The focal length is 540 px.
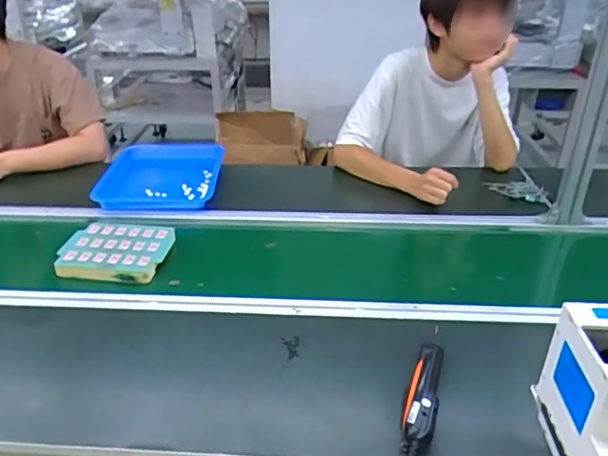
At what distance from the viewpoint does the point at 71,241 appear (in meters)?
1.150

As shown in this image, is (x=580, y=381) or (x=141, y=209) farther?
(x=141, y=209)

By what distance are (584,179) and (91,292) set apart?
1.113m

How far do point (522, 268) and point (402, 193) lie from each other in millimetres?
383

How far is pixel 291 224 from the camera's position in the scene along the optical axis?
129.8 cm

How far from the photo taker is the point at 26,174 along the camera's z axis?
1.572m

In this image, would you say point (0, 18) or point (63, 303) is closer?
point (63, 303)

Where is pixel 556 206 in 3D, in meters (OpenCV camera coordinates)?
(0.586, -0.051, 1.294)

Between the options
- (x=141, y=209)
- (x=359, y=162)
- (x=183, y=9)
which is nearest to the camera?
(x=141, y=209)

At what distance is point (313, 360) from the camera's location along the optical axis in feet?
2.945

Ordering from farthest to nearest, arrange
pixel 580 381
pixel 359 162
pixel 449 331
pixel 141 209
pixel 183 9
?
1. pixel 183 9
2. pixel 359 162
3. pixel 141 209
4. pixel 449 331
5. pixel 580 381

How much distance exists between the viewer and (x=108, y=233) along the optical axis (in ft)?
3.866

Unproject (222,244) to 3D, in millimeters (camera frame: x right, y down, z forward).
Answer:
(-215, 43, 1416)

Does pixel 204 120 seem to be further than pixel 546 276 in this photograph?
Yes

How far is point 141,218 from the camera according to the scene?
4.268 ft

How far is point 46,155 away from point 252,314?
3.173 ft

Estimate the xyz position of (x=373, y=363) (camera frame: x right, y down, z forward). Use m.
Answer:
(0.112, 0.220, 0.888)

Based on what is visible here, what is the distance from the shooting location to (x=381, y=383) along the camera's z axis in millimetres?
842

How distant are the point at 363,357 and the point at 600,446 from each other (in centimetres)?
40.1

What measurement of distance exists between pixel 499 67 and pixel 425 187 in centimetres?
39.7

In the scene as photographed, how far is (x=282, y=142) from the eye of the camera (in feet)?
8.279

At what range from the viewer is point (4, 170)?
4.876 feet

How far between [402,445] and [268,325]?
324 mm
